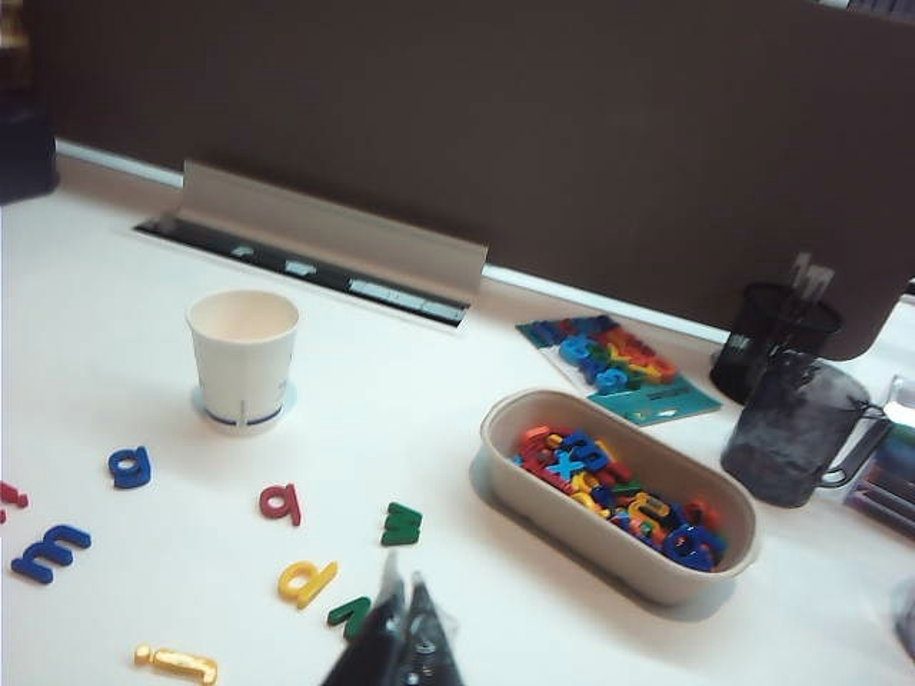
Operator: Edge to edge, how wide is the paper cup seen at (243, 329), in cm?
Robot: Approx. 6.2cm
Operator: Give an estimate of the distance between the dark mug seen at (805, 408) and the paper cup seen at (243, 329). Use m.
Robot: Approx. 0.413m
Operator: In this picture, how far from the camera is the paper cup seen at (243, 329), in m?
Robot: Approx. 0.478m
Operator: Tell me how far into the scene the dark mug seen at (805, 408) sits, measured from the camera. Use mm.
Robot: Approx. 473mm
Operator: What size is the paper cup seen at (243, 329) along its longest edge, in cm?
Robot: Approx. 9.9cm
